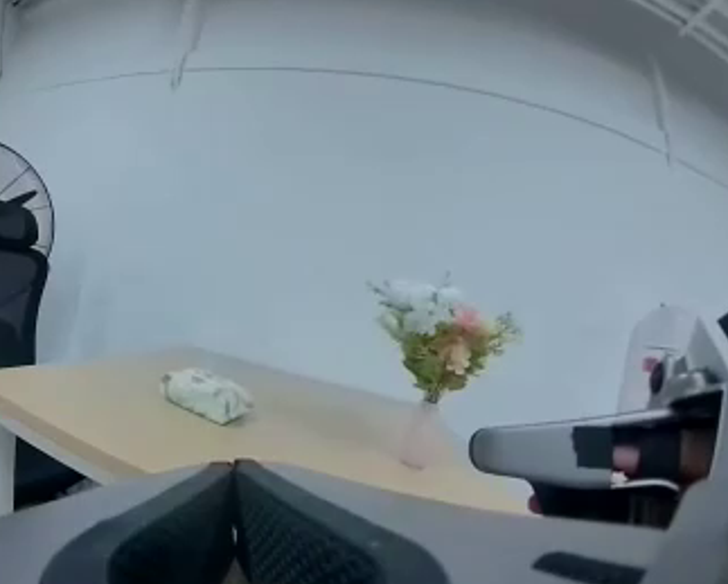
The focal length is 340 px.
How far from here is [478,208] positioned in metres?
1.481

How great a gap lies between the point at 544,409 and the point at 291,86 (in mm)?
1790

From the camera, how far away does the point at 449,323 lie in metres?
0.592

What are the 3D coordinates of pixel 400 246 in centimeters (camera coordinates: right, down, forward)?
(14.8, -18.1, 142.9)

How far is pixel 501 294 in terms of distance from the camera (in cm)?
145.0

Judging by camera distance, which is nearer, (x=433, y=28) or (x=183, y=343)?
(x=183, y=343)

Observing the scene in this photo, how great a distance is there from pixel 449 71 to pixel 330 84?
576 mm

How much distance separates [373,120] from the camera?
148.4 centimetres

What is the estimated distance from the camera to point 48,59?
54.54 inches

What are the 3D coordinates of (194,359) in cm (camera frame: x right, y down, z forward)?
(-54.9, 23.0, 101.7)

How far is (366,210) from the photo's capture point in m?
1.433

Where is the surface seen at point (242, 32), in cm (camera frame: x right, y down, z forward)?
(-53.4, -140.6, 149.9)

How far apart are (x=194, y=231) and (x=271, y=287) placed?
0.439 meters

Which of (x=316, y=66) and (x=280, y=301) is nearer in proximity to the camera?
(x=280, y=301)

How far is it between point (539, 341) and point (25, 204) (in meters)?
2.257

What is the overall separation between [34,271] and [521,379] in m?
1.953

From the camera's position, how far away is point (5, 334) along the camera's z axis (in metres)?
0.696

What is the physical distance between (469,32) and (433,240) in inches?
45.19

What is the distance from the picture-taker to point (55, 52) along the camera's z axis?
139.3cm

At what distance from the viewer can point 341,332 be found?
4.489 feet
